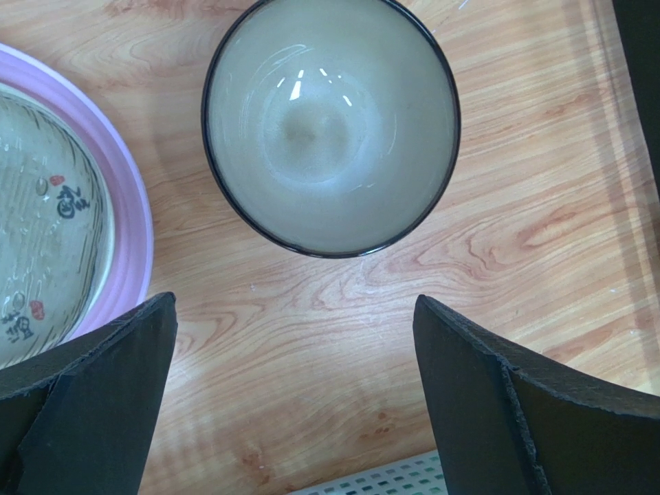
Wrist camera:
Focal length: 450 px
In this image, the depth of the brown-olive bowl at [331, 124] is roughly 26.8 centimeters.
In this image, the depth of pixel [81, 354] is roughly 8.7 centimeters.
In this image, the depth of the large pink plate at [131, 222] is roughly 22.9 centimeters.
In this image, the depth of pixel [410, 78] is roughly 23.7 centimeters.
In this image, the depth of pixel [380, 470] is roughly 29.7 centimeters.
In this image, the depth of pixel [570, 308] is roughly 34.5 centimeters.
